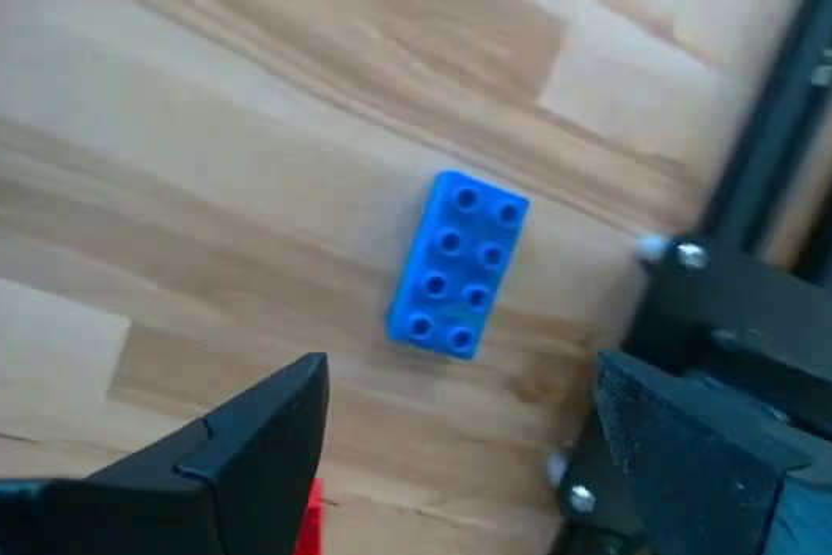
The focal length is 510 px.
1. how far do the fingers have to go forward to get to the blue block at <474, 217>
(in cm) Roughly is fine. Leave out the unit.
9
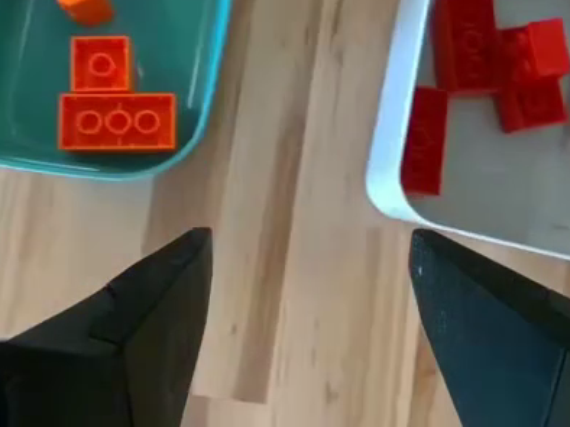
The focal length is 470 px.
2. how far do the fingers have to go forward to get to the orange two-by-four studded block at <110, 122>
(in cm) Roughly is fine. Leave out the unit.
16
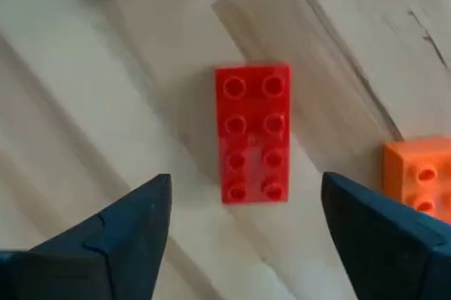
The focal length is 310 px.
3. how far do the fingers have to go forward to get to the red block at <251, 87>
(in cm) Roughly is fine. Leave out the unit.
4
